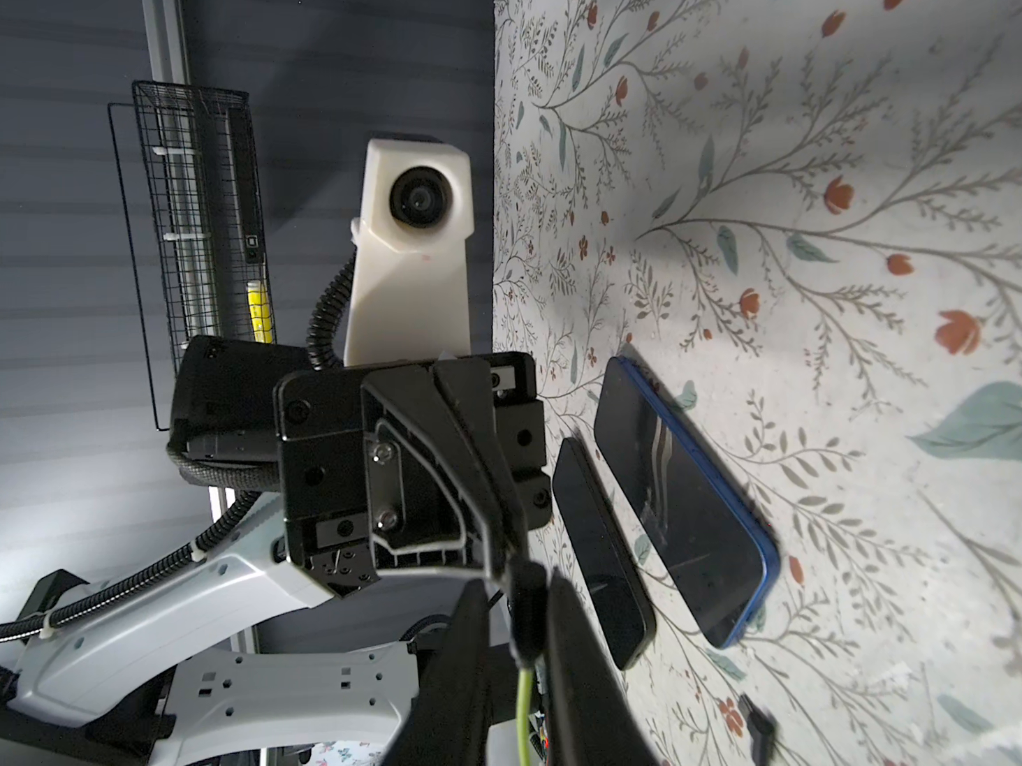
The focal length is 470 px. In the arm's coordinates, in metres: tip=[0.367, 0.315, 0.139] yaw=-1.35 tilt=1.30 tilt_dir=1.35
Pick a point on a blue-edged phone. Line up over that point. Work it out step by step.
Blue-edged phone: at (712, 543)
Where the gripper would land: (957, 531)
Gap right in the picture: about -0.093 m
Gap up in the picture: about -0.043 m
Picture right, in the arm's axes = (cos(yaw), sin(yaw)) = (cos(-1.35), sin(-1.35)) = (0.219, -0.976)
Picture up, in the arm's axes = (-sin(yaw), cos(yaw)) = (0.976, 0.219)
Move = gap right * picture right + gap up * picture up = -0.093 * (0.219, -0.976) + (-0.043) * (0.976, 0.219) = (-0.062, 0.081) m
Goal = tip + move = (0.367, 0.315) + (-0.062, 0.081) = (0.305, 0.396) m
Length of the move = sqrt((-0.062)^2 + 0.081^2) = 0.102 m
Lined up before moving (within 0.02 m)? 0.102 >= 0.02, so no
